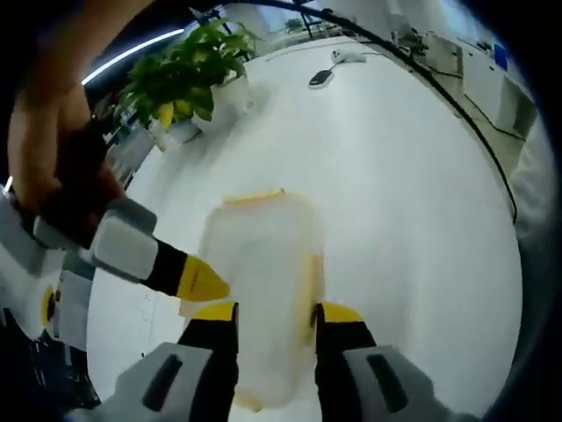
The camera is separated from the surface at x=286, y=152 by 12.0 inches.
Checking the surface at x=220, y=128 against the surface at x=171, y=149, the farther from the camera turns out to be the surface at x=171, y=149.
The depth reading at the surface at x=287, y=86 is 18.9 inches.
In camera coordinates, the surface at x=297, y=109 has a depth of 14.7 inches.
